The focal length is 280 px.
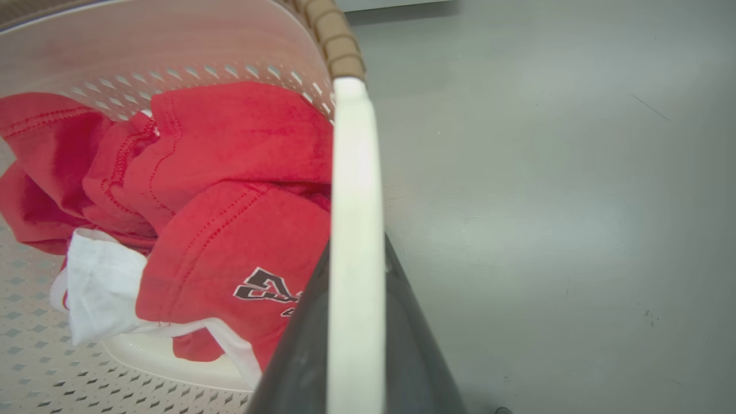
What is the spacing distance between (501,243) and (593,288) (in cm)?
11.0

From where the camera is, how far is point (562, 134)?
1.155 feet

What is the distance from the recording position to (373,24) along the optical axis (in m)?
0.430

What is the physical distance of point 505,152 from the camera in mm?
367

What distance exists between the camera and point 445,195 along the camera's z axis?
37.4 cm

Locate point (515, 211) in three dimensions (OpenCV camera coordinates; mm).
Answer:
(182, -23, 352)

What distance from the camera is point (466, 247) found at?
0.357 metres

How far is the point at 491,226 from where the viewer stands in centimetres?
35.4

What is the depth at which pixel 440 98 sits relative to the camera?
39.5cm

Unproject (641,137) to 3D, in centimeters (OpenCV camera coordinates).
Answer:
(32.7, -11.1, 32.9)

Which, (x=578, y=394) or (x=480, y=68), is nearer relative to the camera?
(x=578, y=394)

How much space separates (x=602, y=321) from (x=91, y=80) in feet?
1.619

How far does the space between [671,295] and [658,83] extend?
0.255 metres

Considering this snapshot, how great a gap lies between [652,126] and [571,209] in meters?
0.139

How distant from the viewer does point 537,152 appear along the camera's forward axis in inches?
14.04

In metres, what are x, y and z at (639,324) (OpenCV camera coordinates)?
(0.300, 0.105, 0.304)

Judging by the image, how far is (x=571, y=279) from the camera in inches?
12.86

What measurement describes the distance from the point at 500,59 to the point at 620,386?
420 millimetres

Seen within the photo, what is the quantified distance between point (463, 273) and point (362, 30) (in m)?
0.389

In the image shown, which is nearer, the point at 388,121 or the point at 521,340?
the point at 521,340
